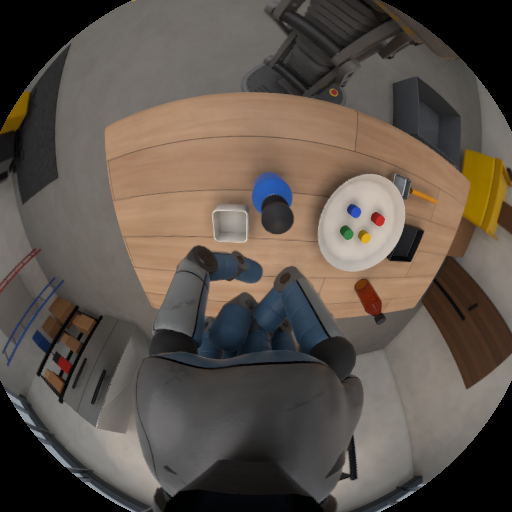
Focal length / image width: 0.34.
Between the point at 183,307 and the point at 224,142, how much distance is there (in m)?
0.358

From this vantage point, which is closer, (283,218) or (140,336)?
(283,218)

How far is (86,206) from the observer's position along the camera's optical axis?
42.76 inches

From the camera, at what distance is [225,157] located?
0.318m

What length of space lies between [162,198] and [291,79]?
611 millimetres

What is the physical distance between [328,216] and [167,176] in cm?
39.0

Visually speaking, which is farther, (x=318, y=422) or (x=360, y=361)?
(x=360, y=361)

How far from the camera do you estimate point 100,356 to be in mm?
1482

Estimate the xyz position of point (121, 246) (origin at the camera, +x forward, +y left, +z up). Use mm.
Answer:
(1344, 1341, 95)

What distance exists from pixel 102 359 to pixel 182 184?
2899 millimetres

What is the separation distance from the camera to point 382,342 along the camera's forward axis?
2.382 m

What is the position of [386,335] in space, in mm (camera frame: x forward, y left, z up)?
(2229, -2351, -1432)

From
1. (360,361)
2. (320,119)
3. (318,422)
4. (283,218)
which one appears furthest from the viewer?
(360,361)

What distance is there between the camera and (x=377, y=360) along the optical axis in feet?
7.864

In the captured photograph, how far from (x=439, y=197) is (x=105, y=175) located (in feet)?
6.765

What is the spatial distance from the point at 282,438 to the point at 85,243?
2443mm

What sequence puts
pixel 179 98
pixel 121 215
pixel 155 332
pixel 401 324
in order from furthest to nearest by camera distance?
pixel 401 324
pixel 179 98
pixel 121 215
pixel 155 332

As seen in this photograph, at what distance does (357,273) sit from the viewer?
479mm

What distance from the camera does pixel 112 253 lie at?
139.5 centimetres

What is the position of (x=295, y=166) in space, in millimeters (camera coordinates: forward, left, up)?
(325, -84, 190)

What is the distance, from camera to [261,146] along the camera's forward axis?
0.997 feet

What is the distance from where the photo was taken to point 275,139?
0.294 metres

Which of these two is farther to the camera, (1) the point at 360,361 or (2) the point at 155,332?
(1) the point at 360,361
